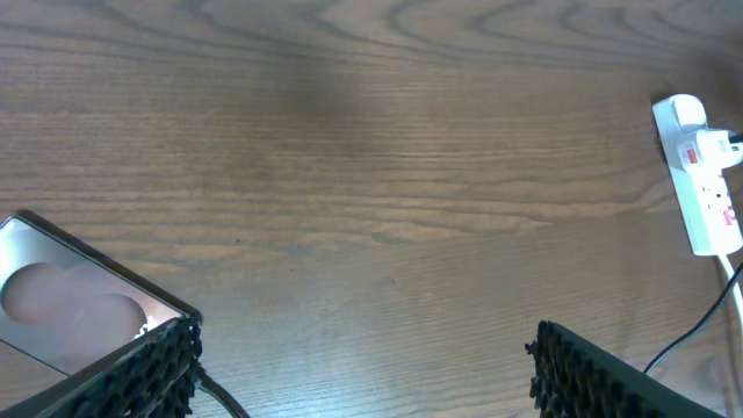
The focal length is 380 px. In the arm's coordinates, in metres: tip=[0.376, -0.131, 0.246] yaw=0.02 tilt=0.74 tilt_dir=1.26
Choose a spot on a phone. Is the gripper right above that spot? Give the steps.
Phone: pixel (81, 307)
Where the gripper would land: (292, 310)
Gap right in the image: about -0.159 m
Gap up in the image: about 0.002 m
Image right, in the arm's axes = (cos(yaw), sin(yaw)) = (cos(0.02), sin(0.02)) = (1.000, 0.020)
Image up, in the arm's axes = (-sin(yaw), cos(yaw)) = (-0.020, 1.000)
Move = gap right * image right + gap up * image up = -0.159 * (1.000, 0.020) + 0.002 * (-0.020, 1.000) = (-0.159, -0.001) m
Goal = tip + move = (0.376, -0.131) + (-0.159, -0.001) = (0.217, -0.132) m
Length of the move = sqrt((-0.159)^2 + (-0.001)^2) = 0.159 m
Lined up (within 0.02 m)? 0.159 >= 0.02, so no
